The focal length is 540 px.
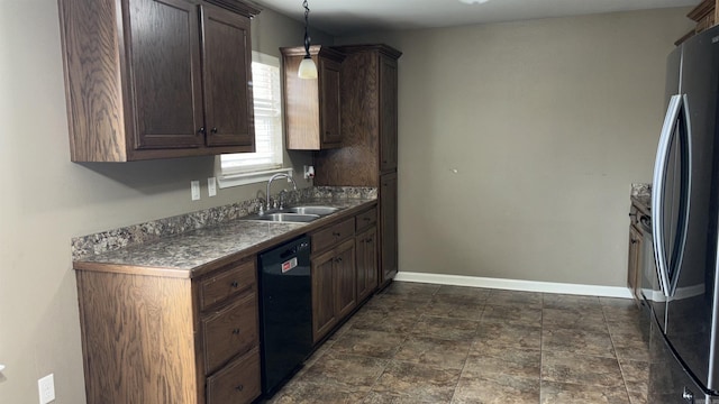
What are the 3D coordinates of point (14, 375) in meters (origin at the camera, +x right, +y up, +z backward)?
(-1.38, -0.69, -2.17)

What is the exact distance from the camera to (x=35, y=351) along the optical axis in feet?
7.39

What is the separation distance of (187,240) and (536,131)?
3.21 meters

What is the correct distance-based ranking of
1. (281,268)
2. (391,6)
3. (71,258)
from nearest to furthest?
(71,258)
(281,268)
(391,6)

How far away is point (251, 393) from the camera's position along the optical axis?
2.72 metres

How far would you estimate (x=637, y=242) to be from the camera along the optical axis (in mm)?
4125

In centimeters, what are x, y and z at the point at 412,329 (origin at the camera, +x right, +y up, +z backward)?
(39, -93, -396)

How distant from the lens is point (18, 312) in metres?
2.18

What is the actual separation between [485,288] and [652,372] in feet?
8.65

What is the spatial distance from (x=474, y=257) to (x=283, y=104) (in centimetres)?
225

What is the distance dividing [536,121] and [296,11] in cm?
225

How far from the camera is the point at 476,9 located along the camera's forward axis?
165 inches

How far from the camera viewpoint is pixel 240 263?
2.59 meters

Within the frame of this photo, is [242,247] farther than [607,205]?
No

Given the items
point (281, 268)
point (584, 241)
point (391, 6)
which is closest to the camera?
point (281, 268)

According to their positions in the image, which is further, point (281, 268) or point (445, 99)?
point (445, 99)

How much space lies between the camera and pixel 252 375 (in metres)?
2.72

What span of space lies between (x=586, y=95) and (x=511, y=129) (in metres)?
0.67

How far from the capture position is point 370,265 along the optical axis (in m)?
4.54

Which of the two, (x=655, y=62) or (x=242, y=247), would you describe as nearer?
(x=242, y=247)

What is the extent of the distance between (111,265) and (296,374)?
1367 millimetres

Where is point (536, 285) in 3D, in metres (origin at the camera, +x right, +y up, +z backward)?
(1.60, -0.76, -4.90)

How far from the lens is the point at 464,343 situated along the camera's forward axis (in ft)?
12.1
